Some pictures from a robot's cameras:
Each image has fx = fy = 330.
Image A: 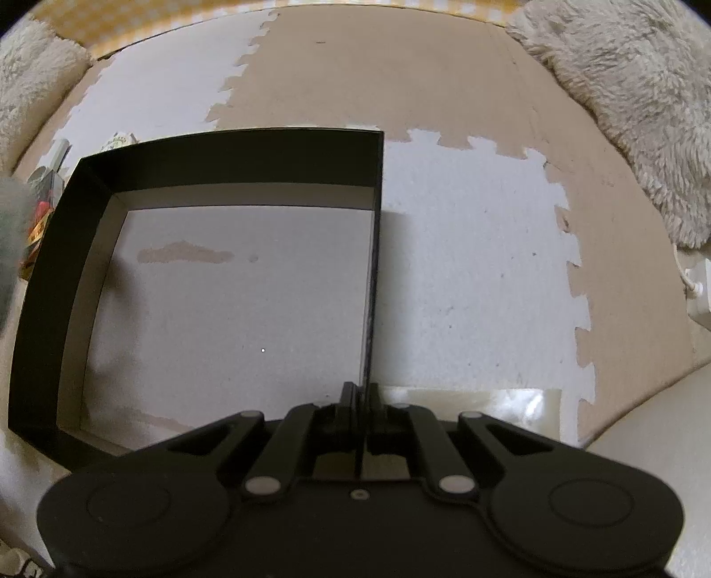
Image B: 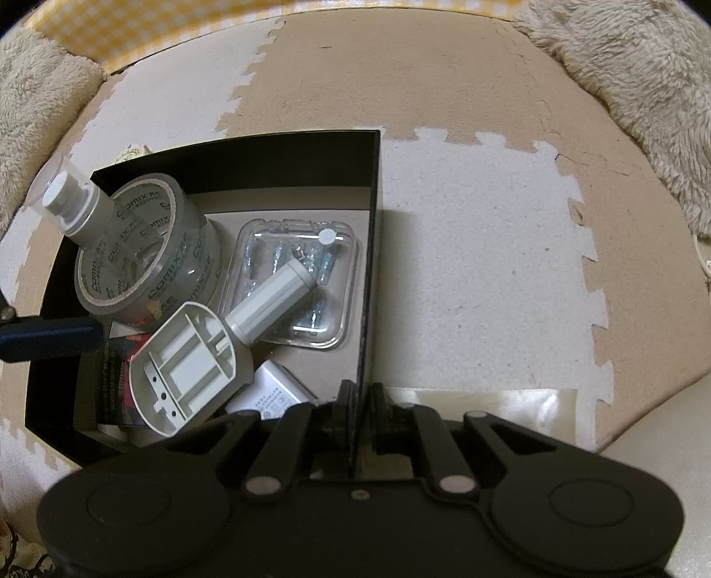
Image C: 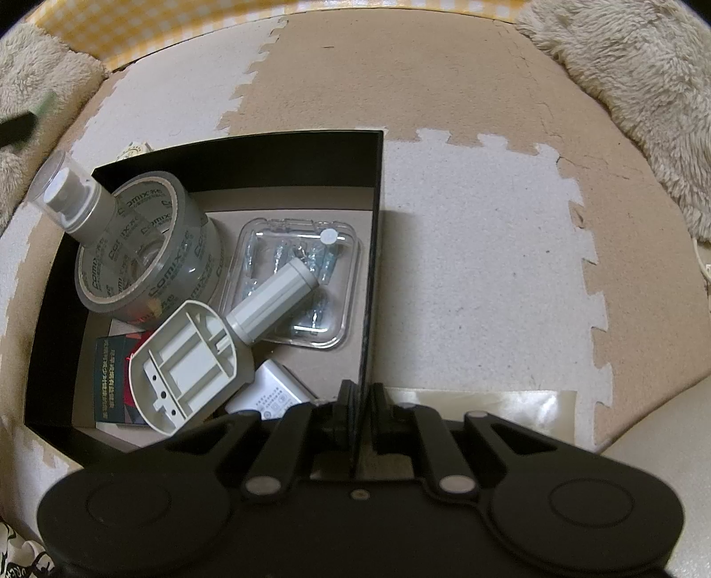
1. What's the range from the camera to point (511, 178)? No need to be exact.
0.20 meters
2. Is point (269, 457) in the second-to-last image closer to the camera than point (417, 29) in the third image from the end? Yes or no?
Yes
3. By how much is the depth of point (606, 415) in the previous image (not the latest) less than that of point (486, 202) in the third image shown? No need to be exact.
0.05 meters
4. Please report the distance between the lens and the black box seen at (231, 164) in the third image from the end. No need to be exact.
0.15 meters
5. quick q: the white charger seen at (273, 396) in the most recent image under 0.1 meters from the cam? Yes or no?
No
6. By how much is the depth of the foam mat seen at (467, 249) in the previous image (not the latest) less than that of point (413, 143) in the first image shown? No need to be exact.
0.03 meters
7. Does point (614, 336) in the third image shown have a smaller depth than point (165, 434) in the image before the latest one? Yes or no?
No
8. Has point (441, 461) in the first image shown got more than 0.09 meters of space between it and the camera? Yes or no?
No
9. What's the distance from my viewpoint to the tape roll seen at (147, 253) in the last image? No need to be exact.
0.17 meters
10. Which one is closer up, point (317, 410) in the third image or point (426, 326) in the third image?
Point (317, 410) in the third image
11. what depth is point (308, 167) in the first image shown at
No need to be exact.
0.15 meters
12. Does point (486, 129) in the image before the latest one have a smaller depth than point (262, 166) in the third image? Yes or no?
No
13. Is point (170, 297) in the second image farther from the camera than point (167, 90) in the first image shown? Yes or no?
No
